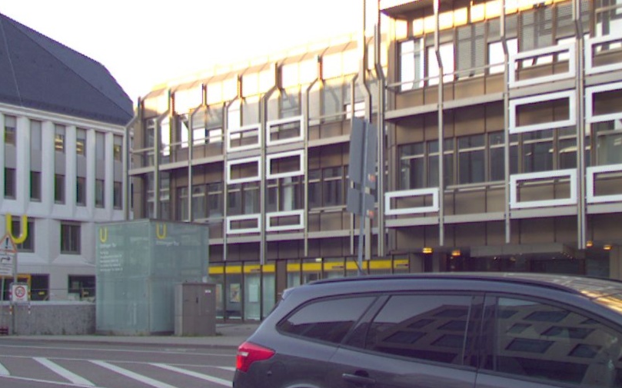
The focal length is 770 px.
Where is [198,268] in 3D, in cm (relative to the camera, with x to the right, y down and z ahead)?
(-422, 273, 2872)

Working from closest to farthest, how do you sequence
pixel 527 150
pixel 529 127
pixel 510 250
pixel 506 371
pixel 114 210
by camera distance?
pixel 506 371
pixel 529 127
pixel 510 250
pixel 527 150
pixel 114 210

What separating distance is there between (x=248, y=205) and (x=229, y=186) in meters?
1.93

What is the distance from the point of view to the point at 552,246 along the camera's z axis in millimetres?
26997

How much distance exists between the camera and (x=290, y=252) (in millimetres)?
36023

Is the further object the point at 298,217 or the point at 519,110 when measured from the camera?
the point at 298,217

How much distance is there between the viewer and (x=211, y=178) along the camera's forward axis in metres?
39.8

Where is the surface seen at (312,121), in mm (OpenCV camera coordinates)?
(53, -3099, 34836)

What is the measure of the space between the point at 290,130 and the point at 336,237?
6346 mm

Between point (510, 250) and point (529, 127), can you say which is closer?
point (529, 127)

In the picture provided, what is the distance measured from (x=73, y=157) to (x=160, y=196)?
10178mm

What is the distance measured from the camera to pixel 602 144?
1016 inches

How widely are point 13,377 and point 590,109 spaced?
19.3 meters

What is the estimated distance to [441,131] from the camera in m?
27.9

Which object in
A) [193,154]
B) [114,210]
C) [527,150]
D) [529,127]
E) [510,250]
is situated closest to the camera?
[529,127]

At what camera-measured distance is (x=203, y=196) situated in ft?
142

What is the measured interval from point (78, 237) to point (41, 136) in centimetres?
681

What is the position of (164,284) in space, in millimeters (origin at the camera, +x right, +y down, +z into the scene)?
(-5301, 3201, 27526)

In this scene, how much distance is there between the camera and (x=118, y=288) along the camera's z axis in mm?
29247

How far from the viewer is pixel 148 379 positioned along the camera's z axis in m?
12.2

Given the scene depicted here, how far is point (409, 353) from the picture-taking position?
13.4 ft

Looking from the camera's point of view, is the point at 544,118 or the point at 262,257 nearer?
the point at 544,118

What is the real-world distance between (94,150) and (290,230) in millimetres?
23137
